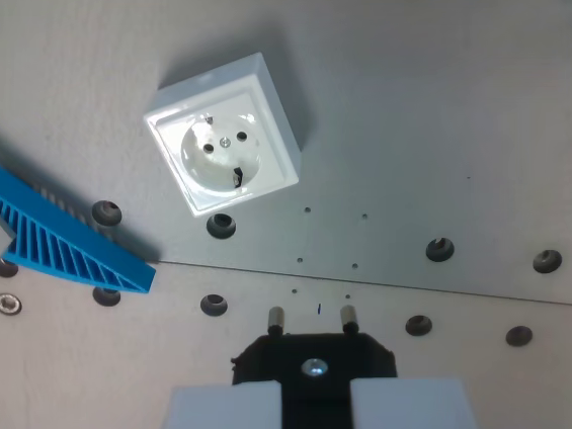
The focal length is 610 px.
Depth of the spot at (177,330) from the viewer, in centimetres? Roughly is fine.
42
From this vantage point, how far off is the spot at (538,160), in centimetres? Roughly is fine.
36
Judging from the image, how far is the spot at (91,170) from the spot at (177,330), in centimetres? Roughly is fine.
12
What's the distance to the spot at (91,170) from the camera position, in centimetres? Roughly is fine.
37
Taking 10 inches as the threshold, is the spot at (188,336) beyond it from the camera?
yes
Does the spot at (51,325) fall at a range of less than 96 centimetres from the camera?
yes
